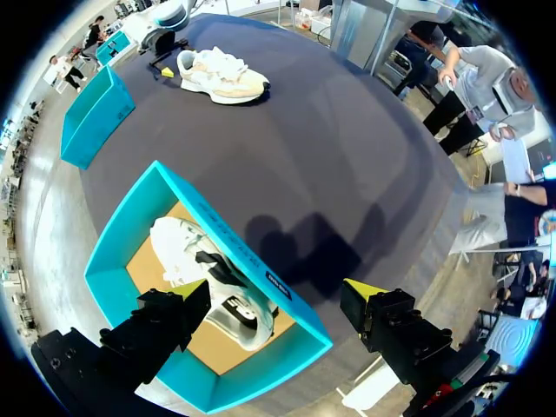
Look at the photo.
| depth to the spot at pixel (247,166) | 373 mm |
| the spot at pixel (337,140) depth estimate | 387 mm |
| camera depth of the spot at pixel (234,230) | 354 mm |
